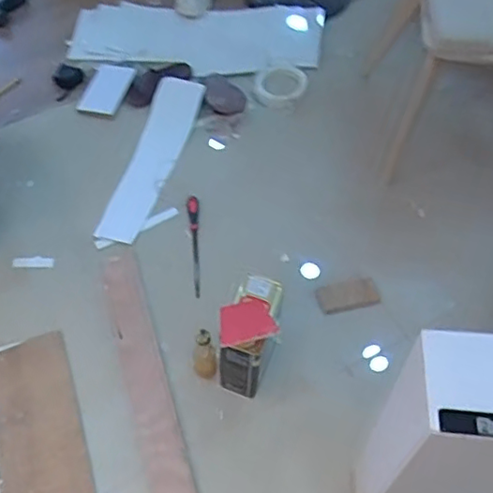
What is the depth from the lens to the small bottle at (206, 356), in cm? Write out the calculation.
Edges: (205, 329), (205, 379)
Real size across the line of sight ≈ 10.6 cm
Size in pixels = 379 - 329 = 50 px
Focal length ≈ 590 px
Distance from the camera = focal length * real size / size in pixels = 590 * 10.6 / 50 = 125.1 cm
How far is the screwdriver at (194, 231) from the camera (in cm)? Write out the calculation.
Edges: (194, 196), (195, 297)
Real size across the line of sight ≈ 27.0 cm
Size in pixels = sqrt((195 - 194)^2 + (297 - 196)^2) = 101 px
Distance from the camera = focal length * real size / size in pixels = 590 * 27.0 / 101 = 157.7 cm
